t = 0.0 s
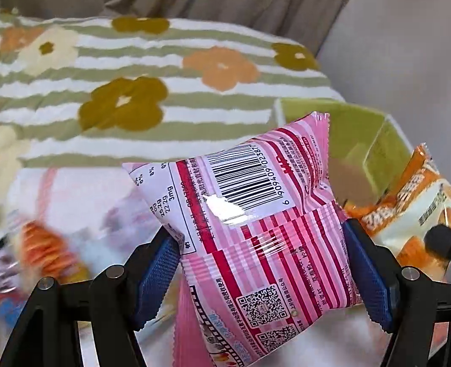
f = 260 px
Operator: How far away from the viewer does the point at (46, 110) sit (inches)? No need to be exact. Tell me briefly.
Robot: The point at (46, 110) sits 22 in from the camera.
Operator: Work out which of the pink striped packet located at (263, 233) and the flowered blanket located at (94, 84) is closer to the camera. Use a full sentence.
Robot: The pink striped packet located at (263, 233) and the flowered blanket located at (94, 84) differ in depth, and the closer of them is the pink striped packet.
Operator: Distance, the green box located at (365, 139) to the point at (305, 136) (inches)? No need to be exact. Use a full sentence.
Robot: A straight line from the green box located at (365, 139) to the point at (305, 136) would be 15 in long.
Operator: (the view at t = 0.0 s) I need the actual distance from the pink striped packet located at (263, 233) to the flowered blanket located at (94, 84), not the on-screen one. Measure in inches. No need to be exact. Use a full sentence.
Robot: Measured point to point, the pink striped packet located at (263, 233) and the flowered blanket located at (94, 84) are 29 in apart.
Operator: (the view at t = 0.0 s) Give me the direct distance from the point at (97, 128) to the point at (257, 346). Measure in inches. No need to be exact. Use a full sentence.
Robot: The real-world distance between the point at (97, 128) and the point at (257, 346) is approximately 24 in.
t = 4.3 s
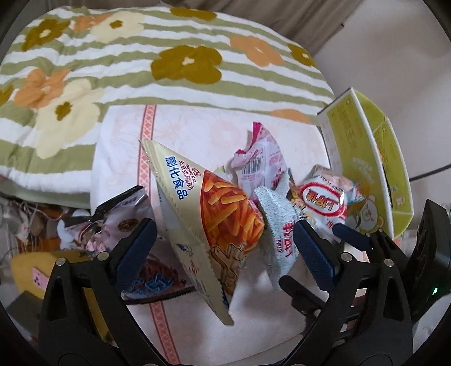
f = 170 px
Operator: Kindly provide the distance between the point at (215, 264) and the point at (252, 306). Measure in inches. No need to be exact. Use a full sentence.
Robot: The segment joining the point at (215, 264) and the point at (252, 306) has a length of 6 in.
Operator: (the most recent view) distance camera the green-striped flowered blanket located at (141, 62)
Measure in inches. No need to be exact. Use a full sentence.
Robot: From where the picture was taken, the green-striped flowered blanket located at (141, 62) is about 16 in away.
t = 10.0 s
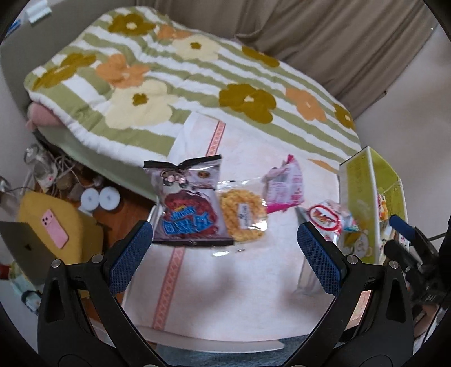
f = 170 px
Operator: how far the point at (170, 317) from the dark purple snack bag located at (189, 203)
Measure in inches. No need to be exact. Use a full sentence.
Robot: Measured point to point, the point at (170, 317) and the dark purple snack bag located at (189, 203) are 7 in apart.
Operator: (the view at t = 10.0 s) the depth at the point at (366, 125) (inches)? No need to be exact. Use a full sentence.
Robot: Along the camera's viewing axis, the point at (366, 125) is 35 in out.
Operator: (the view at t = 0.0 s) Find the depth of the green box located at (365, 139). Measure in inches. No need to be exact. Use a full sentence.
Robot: The green box located at (365, 139) lies at roughly 16 in from the camera.
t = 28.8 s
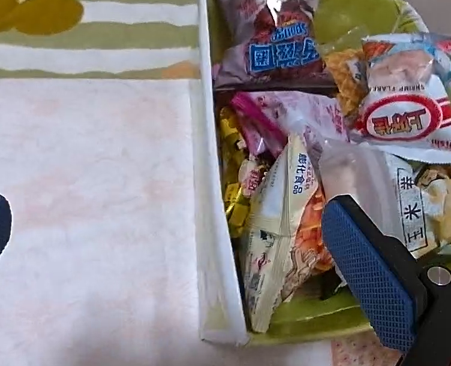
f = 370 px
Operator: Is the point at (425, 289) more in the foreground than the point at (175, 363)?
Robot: Yes.
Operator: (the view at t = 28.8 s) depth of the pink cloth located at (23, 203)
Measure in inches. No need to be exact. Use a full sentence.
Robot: The picture puts the pink cloth located at (23, 203) at a depth of 10 in.
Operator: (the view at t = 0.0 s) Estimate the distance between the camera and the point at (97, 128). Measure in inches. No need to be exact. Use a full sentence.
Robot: The estimated depth of the point at (97, 128) from the camera is 22 in.
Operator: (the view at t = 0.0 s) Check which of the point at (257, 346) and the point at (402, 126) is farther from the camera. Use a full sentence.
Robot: Between the point at (257, 346) and the point at (402, 126), the one lying at greater depth is the point at (402, 126).
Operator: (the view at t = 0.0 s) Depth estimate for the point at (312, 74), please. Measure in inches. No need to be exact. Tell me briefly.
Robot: The scene depth at the point at (312, 74) is 36 in.
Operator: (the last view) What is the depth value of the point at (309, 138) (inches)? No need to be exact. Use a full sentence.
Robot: The point at (309, 138) appears at a camera distance of 9 in.
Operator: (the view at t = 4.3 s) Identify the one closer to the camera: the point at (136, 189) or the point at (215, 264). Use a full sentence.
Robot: From the camera's viewpoint, the closer of the point at (136, 189) and the point at (215, 264) is the point at (215, 264).
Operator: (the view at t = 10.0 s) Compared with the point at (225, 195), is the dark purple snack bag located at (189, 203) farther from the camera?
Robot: No.
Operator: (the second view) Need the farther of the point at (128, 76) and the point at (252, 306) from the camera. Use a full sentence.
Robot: Between the point at (128, 76) and the point at (252, 306), the more distant from the lens is the point at (128, 76).
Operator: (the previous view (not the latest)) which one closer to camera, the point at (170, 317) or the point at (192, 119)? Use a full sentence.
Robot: Comparing the point at (170, 317) with the point at (192, 119), the nearer to the camera is the point at (170, 317).
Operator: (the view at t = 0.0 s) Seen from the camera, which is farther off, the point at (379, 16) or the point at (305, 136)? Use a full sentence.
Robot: Checking the point at (379, 16) against the point at (305, 136), the farther from the camera turns out to be the point at (379, 16).
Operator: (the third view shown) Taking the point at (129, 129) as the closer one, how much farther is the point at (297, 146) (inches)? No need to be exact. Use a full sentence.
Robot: Seen from the camera, the point at (297, 146) lies further off than the point at (129, 129) by about 8 in.
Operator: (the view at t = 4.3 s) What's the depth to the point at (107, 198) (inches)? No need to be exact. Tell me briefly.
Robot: The scene depth at the point at (107, 198) is 6 in.
